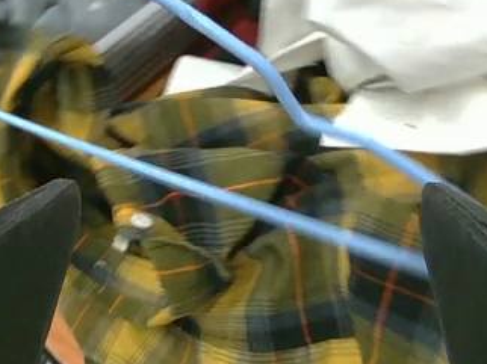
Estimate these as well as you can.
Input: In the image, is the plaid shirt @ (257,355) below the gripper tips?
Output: Yes.
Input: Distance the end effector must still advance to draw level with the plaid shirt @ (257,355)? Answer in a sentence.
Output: Along where the gripper points, the separation between its tips and the plaid shirt @ (257,355) is 1.6 inches.
